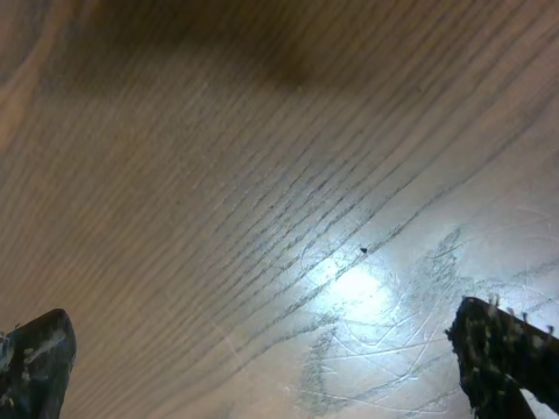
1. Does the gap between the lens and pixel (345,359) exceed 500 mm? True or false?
false
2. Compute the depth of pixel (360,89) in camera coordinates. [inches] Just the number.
6.2
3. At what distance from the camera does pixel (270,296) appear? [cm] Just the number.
19.2
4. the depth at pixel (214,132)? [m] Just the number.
0.168
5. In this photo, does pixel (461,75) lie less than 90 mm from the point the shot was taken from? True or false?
false
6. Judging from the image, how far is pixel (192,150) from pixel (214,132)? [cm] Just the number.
1.4
